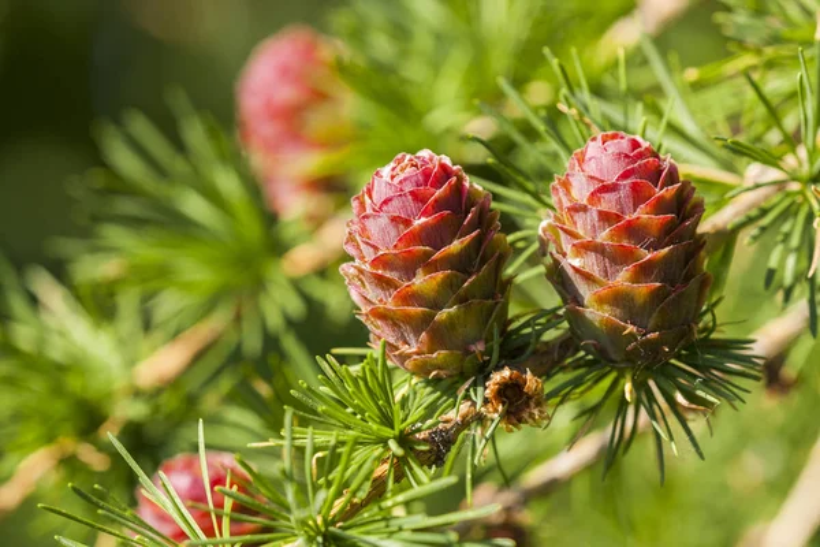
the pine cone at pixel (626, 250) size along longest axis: 0.029 meters.
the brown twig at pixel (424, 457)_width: 0.004 meters.
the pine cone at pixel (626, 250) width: 0.019 meters.
